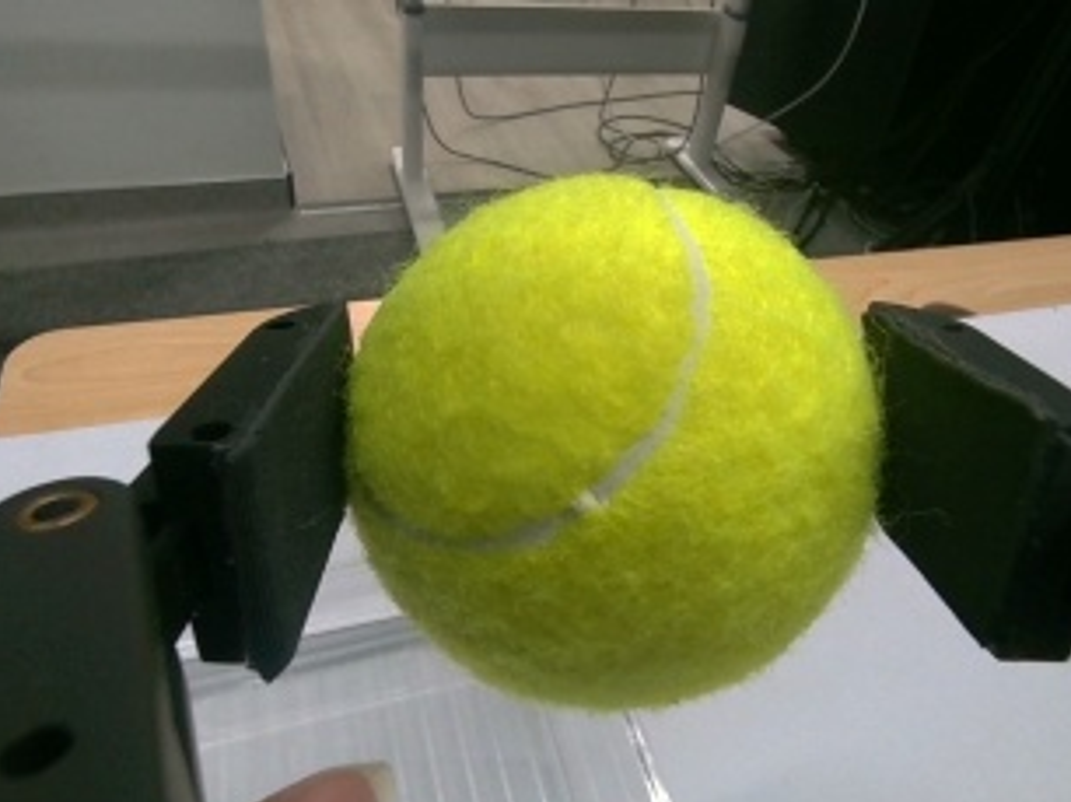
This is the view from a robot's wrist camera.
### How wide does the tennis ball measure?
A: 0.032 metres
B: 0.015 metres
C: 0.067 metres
C

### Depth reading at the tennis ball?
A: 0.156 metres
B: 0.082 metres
B

